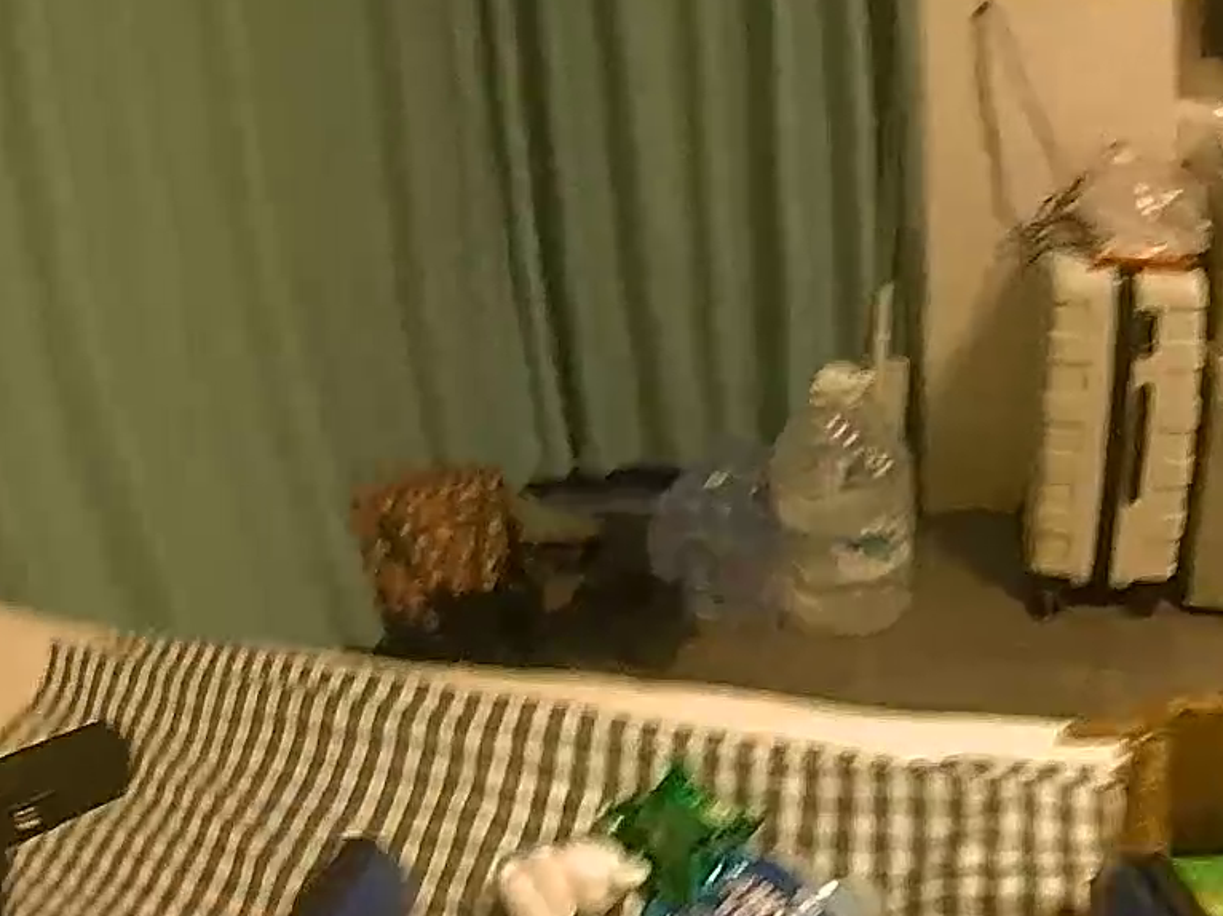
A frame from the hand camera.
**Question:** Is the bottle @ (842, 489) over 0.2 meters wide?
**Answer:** yes

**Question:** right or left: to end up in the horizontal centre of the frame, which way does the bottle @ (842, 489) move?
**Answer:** left

